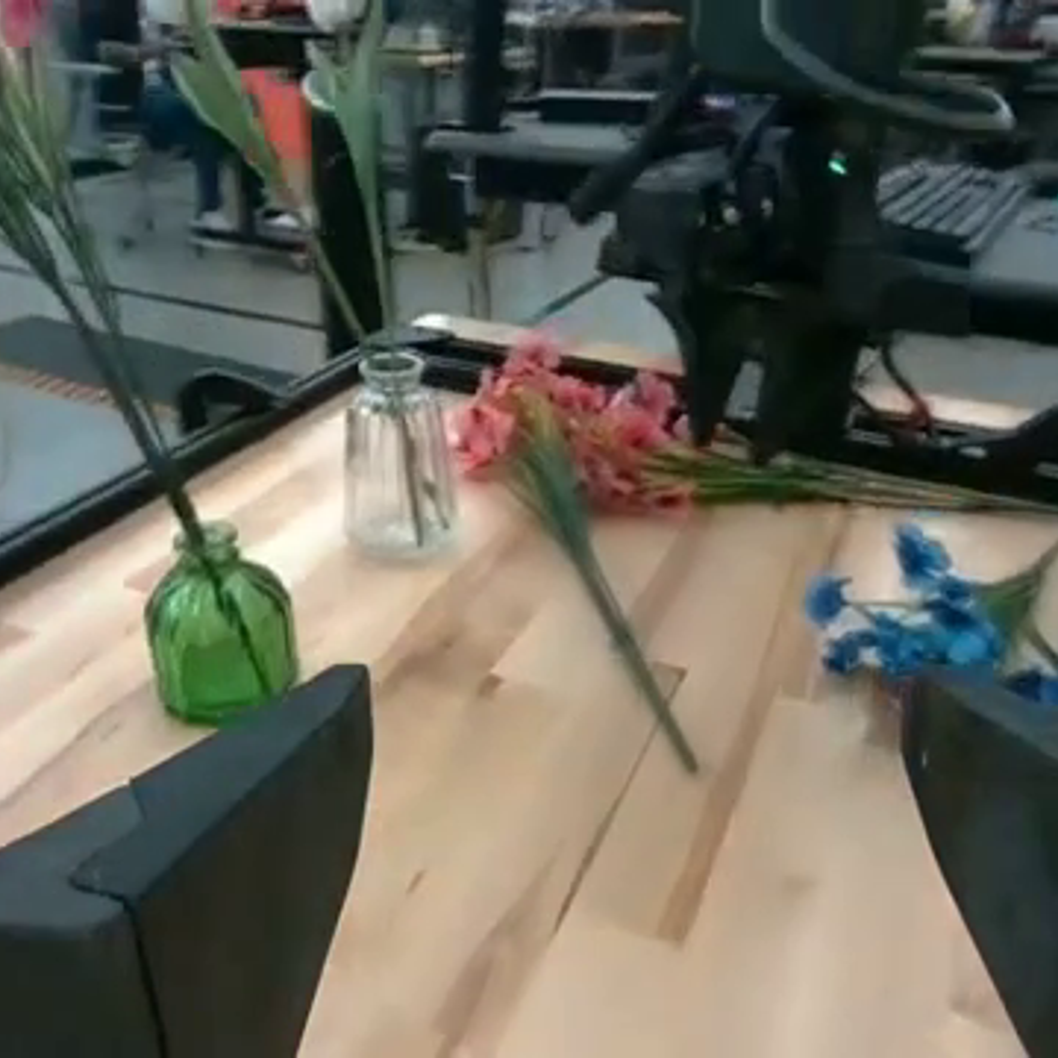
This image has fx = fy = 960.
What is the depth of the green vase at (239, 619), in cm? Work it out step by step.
Actual span ≈ 6.1 cm
Edges: (147, 636), (289, 611)
Span in pixels = √((289 − 147)² + (636 − 611)²) = 144 px
Depth = focal length × actual span ÷ span in pixels = 960 × 6.1 ÷ 144 = 40.7 cm
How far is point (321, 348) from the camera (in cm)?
332.9
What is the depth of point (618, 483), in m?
0.61
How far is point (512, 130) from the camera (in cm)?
111.2
